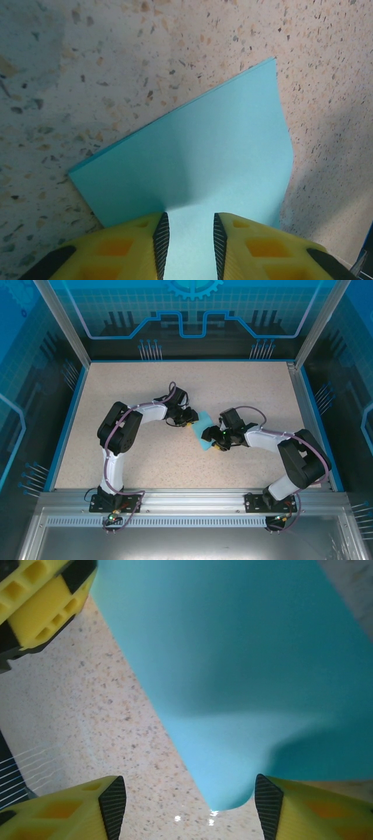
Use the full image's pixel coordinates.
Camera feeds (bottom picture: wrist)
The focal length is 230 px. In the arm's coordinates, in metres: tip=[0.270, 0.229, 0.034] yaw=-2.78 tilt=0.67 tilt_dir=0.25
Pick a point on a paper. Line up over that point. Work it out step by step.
Paper: pixel (250, 647)
Going straight down, the gripper lands at: (225, 755)
Gap right in the picture ≈ 0.009 m
Gap up in the picture ≈ 0.053 m
Picture right, in the arm's axes = (cos(yaw), sin(yaw)) = (cos(-2.78), sin(-2.78)) = (-0.935, -0.354)
Picture up, in the arm's axes = (-sin(yaw), cos(yaw)) = (0.354, -0.935)
Move = gap right × picture right + gap up × picture up = 0.009 × (-0.935, -0.354) + 0.053 × (0.354, -0.935) = (0.010, -0.053) m
Goal = tip + move = (0.270, 0.229) + (0.010, -0.053) = (0.280, 0.176) m
Distance to move = √(0.010² + (-0.053)²) = 0.054 m
Lined up to begin with (within 0.02 m)? 0.054 ≥ 0.02, so no
